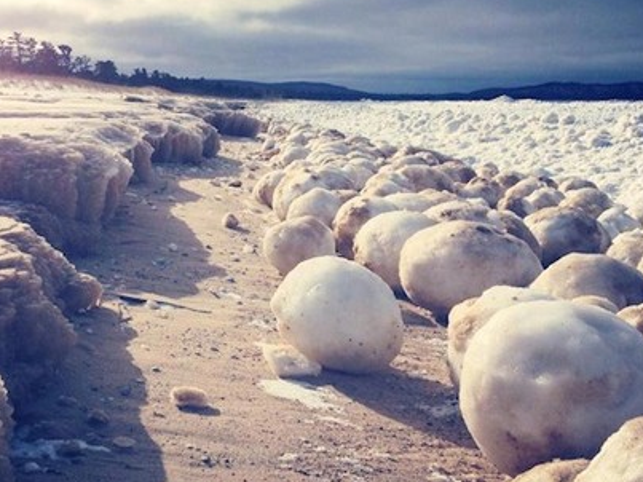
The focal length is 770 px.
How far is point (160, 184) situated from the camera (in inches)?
443

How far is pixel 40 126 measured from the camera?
7.94m

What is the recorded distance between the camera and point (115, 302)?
532cm

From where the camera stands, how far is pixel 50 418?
11.1 feet

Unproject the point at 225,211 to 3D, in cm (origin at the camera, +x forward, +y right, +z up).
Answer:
(998, -124, 38)

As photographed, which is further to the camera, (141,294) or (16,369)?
(141,294)

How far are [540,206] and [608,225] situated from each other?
1.23 meters

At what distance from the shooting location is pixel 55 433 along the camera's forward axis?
3243mm

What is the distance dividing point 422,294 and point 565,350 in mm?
2478

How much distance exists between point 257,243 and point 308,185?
125 cm

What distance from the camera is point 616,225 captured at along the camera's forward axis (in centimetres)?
862

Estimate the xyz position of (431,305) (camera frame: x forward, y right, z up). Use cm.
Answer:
(572, 80, -47)

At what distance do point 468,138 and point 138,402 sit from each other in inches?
767

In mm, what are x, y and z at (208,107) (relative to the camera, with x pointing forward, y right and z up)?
(31574, -4637, 5445)

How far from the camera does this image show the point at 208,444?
3.45 m

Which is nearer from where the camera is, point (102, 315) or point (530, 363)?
point (530, 363)

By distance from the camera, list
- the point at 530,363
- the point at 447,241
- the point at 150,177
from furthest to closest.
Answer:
the point at 150,177
the point at 447,241
the point at 530,363

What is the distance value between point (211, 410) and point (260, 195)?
7.11m

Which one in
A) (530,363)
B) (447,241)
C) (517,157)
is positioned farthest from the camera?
(517,157)

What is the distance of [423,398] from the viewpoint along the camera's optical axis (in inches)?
172

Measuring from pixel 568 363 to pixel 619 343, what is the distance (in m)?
0.25

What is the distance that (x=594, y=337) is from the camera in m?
3.25

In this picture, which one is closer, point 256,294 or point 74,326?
point 74,326
